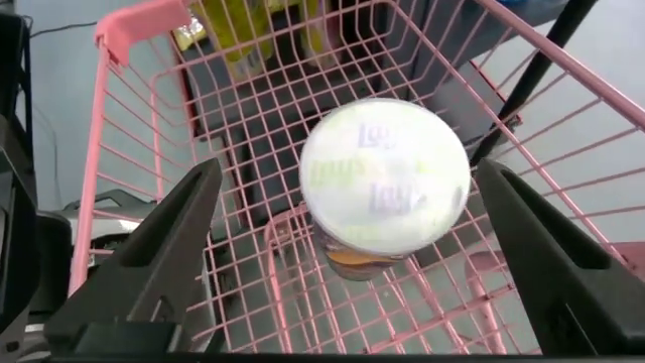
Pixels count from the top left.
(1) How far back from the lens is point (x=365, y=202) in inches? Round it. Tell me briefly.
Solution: 5 inches.
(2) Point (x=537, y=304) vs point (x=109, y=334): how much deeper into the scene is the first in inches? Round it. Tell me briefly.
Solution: By about 1 inch.
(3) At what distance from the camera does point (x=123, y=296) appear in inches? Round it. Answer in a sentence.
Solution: The depth is 3 inches.
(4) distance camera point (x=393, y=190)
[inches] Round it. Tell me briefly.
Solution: Approximately 5 inches.
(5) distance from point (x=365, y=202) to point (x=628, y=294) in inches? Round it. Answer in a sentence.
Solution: The distance is about 3 inches.
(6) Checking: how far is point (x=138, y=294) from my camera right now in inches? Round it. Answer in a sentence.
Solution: Its depth is about 3 inches.
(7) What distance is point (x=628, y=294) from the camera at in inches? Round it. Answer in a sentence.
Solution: I'd say 3 inches.
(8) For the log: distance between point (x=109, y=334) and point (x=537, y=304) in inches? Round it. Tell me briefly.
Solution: Somewhere around 4 inches.
